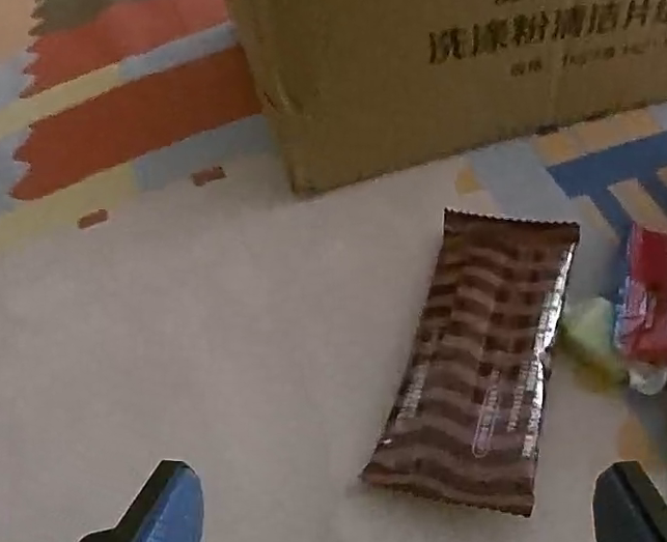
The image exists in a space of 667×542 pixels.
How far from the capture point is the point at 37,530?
17.2cm

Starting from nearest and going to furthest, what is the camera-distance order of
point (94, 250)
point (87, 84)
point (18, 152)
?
point (94, 250), point (18, 152), point (87, 84)

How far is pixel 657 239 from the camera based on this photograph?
7.41 inches

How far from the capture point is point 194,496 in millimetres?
110

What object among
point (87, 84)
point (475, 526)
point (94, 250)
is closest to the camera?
point (475, 526)

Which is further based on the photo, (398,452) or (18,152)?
(18,152)

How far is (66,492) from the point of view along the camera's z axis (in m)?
0.178

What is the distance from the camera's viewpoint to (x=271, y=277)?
0.215 metres

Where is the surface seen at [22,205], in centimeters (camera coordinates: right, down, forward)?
(-13.9, -3.0, 25.9)

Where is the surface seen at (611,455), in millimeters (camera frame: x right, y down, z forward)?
(78, 52, 162)

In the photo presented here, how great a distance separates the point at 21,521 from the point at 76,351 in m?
0.062

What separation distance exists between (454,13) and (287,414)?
0.430ft

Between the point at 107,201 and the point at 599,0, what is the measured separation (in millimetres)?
202

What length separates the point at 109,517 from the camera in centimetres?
17.2

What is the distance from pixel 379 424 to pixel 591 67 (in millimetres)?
150

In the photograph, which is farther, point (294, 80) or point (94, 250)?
point (94, 250)

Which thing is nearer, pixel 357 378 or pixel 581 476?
pixel 581 476

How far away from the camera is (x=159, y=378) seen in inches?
7.79

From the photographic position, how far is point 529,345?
6.80 inches

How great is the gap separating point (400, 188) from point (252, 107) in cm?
8.4

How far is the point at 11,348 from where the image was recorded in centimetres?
21.4

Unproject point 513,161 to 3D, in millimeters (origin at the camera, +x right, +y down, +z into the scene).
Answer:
(68, -42, 233)

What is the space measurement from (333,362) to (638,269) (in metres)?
0.099
